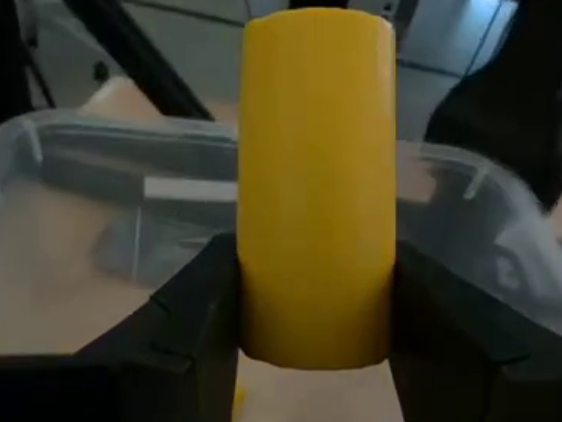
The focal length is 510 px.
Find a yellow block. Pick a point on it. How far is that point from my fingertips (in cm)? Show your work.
Where the fingertips would meet: pixel (310, 259), depth: about 10.9 cm
Yellow block: pixel (321, 187), depth: about 8.1 cm
Ahead = object depth - fingertip depth = 8.1 - 10.9 = -2.8 cm
Right of the fingertips: about -0.1 cm
Down from the fingertips: about -1.6 cm
Straight-line distance = sqrt(ahead^2 + right^2 + down^2) = sqrt((-2.8)^2 + (-0.1)^2 + (-1.6)^2) = 3.2 cm
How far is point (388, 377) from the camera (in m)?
0.323
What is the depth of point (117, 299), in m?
0.341
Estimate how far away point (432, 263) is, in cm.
9.1
